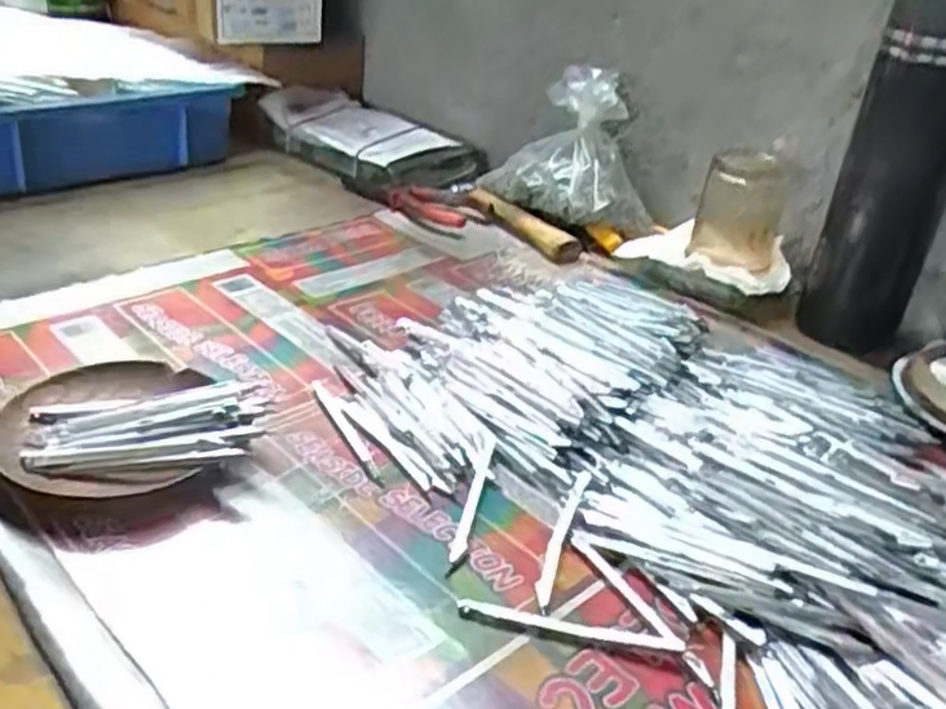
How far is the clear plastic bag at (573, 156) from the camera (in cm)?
71.4
